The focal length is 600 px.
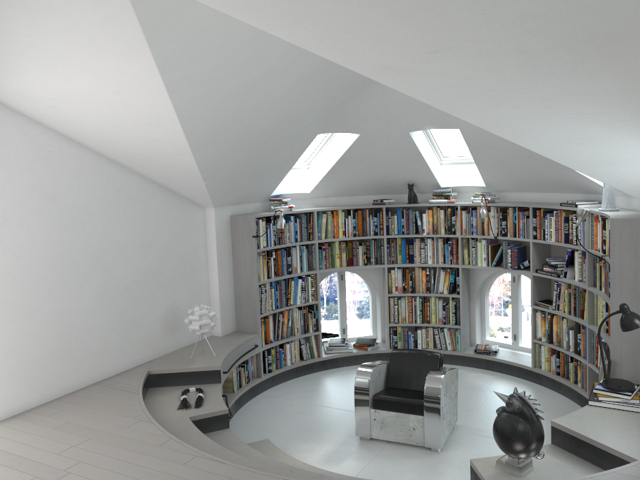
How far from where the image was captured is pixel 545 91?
323 cm

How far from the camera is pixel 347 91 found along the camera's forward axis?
5718 millimetres

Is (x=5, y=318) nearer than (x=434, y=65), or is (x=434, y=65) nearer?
(x=434, y=65)

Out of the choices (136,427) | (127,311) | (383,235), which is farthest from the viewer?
(383,235)

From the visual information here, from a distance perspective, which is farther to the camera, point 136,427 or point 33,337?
point 33,337

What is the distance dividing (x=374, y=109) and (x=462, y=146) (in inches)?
577

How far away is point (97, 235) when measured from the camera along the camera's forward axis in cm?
555

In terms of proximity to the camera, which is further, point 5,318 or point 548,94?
point 5,318

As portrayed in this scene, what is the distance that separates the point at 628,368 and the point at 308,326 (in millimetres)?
3719

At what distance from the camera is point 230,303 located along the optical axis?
7.07 m

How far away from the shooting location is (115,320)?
18.9ft

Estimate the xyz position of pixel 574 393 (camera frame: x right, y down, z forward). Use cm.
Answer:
(267, 161, 640)

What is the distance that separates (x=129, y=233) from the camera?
588 centimetres

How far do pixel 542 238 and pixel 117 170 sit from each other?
4.56 metres

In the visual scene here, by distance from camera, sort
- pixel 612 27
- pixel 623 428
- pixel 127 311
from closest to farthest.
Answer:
pixel 612 27 < pixel 623 428 < pixel 127 311

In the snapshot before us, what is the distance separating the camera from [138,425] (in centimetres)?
462

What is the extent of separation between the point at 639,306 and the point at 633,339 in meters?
0.28

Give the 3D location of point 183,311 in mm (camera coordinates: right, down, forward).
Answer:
(-1475, 774, 6565)

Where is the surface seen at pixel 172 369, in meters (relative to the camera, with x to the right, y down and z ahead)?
(-1.42, 1.25, 5.89)

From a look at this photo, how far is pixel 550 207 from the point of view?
6524mm

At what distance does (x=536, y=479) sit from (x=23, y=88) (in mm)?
4444

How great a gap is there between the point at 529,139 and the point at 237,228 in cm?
392

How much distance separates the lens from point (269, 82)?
4.69 metres
